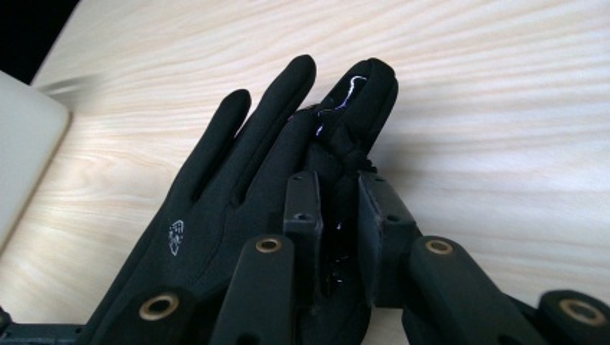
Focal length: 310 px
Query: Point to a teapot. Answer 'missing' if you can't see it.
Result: missing
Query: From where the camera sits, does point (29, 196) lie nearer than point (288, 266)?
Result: no
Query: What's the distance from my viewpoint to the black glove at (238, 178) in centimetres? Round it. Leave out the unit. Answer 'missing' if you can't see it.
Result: 12
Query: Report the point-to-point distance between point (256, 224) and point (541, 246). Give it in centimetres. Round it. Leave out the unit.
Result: 11
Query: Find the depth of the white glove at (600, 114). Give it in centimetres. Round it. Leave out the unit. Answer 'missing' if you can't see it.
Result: missing
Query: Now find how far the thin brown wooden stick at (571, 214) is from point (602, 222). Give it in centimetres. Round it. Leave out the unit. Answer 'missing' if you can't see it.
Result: missing
